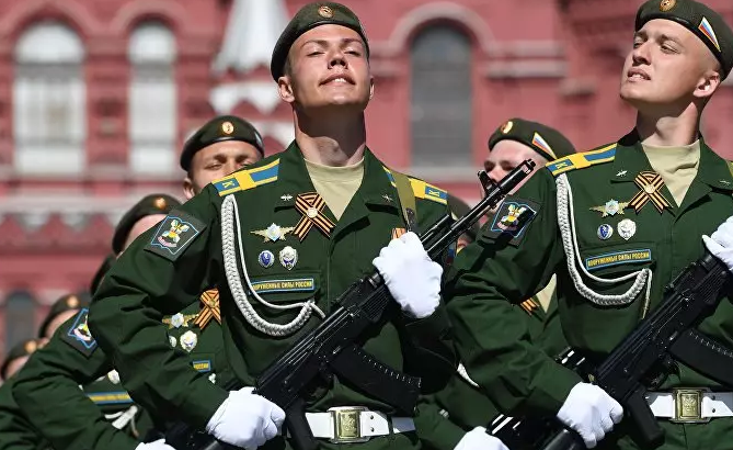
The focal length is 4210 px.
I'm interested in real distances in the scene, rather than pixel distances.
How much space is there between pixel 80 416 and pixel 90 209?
1437 inches

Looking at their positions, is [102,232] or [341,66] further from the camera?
[102,232]

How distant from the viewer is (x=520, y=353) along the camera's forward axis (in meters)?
12.8

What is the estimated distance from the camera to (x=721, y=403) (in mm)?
12724

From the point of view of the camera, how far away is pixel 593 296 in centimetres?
1286

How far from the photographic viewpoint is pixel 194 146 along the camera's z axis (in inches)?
688

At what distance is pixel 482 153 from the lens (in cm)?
5288

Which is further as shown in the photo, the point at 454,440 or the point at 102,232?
the point at 102,232

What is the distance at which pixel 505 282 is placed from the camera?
13.0 metres

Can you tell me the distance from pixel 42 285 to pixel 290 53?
1520 inches

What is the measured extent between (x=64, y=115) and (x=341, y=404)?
136ft

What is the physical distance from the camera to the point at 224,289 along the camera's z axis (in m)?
13.0

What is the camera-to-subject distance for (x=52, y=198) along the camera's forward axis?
173ft

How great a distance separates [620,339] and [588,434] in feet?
1.51

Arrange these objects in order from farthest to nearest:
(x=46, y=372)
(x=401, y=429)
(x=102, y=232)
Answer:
(x=102, y=232), (x=46, y=372), (x=401, y=429)

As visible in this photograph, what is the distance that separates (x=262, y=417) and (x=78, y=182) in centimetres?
4096

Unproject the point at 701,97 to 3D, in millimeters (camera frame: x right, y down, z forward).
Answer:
(1064, -405, 13344)

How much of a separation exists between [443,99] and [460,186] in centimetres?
198

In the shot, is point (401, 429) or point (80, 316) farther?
point (80, 316)

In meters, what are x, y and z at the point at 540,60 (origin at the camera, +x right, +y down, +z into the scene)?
(2.24, -2.11, 54.18)

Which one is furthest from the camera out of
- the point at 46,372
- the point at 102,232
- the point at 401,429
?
the point at 102,232

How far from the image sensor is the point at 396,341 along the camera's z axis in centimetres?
1297

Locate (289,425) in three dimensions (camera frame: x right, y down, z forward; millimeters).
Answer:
(-231, 601, 12650)
